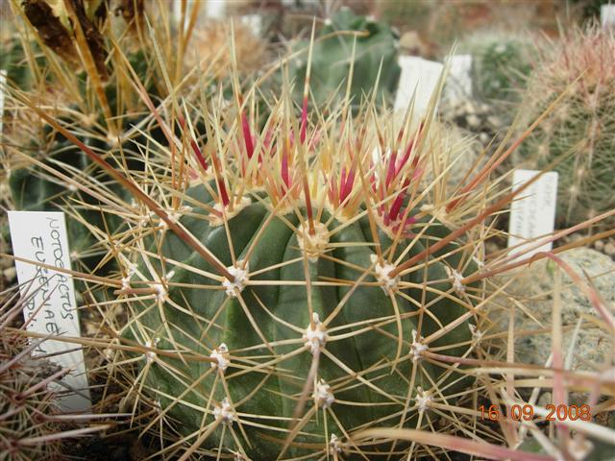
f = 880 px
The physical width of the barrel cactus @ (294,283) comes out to 10 cm.
